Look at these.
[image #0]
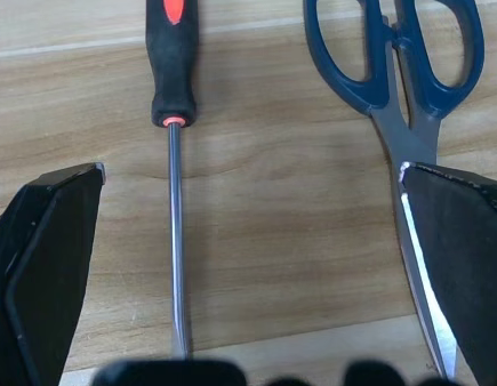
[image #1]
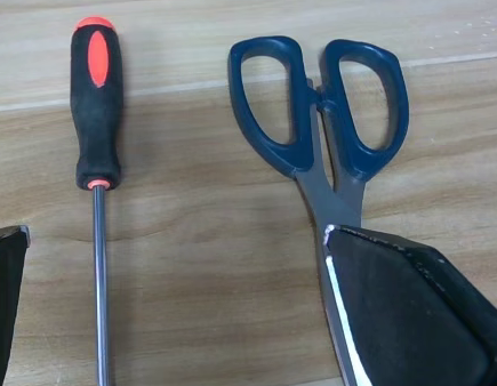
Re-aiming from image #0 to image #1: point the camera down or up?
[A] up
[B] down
A
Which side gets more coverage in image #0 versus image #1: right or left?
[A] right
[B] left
B
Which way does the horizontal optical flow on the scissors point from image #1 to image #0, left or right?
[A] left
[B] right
B
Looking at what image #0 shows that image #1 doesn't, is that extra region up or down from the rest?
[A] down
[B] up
A
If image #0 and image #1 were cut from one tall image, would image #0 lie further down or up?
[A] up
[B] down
B
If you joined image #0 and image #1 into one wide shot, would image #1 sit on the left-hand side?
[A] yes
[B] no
B
